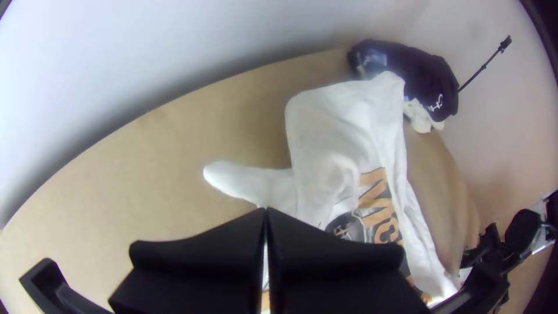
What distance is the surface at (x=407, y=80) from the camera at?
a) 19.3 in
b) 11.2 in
b)
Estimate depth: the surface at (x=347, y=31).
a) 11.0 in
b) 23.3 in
b)
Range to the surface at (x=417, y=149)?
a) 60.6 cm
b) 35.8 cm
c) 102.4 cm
b)
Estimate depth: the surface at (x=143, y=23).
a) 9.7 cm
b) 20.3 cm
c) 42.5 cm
b)
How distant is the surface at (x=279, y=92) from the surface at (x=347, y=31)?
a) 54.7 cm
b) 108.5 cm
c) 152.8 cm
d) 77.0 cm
a)
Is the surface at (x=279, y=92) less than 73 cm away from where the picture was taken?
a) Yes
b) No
a)
